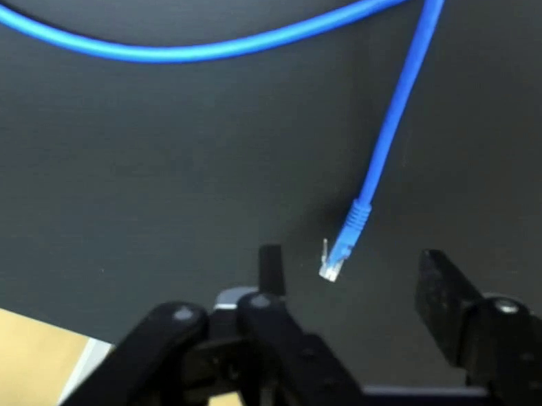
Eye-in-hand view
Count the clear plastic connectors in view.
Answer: Just one.
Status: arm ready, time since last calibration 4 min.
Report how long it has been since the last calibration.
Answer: It has been 4 minutes since the last calibration.
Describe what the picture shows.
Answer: A blue network cable with a clear plug lies on a dark surface, with black gripper fingers reaching in from the bottom of the view.
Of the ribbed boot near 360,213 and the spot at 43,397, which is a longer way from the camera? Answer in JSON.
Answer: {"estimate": "spot at 43,397"}
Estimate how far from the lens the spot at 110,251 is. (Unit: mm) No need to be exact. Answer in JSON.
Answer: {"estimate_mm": 266}
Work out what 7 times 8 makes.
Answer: 7 times 8 makes 56.
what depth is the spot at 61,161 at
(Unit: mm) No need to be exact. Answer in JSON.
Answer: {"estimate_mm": 237}
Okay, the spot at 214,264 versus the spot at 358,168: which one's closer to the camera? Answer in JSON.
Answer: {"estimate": "spot at 358,168"}
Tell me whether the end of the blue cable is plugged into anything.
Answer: It is unplugged and lying loose.
